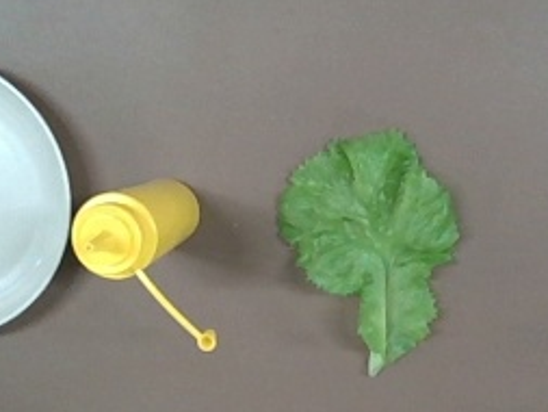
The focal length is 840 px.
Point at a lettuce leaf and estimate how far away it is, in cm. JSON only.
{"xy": [364, 217], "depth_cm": 57.7}
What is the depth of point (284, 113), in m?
0.582
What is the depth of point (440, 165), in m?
0.585
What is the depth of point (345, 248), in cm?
58.0
